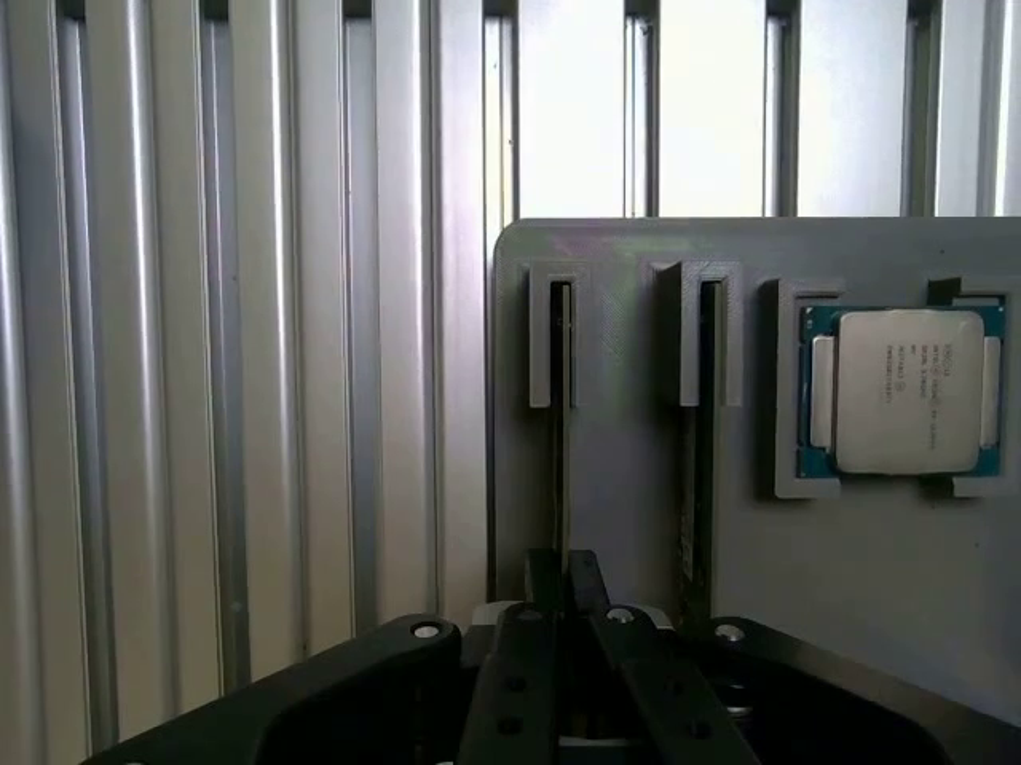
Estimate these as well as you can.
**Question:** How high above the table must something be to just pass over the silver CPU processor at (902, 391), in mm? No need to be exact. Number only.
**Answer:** 23

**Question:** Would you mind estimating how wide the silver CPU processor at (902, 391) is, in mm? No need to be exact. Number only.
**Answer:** 46

